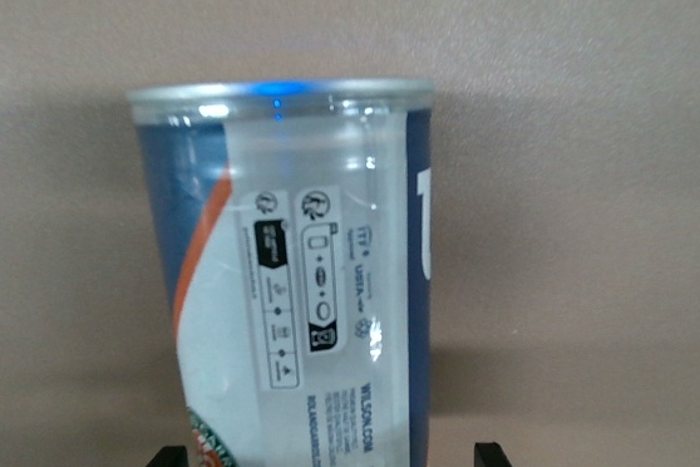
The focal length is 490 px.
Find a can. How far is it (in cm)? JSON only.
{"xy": [306, 350], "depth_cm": 10.8}
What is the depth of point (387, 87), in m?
0.142
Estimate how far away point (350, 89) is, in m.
0.137
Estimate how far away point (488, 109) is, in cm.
15.2
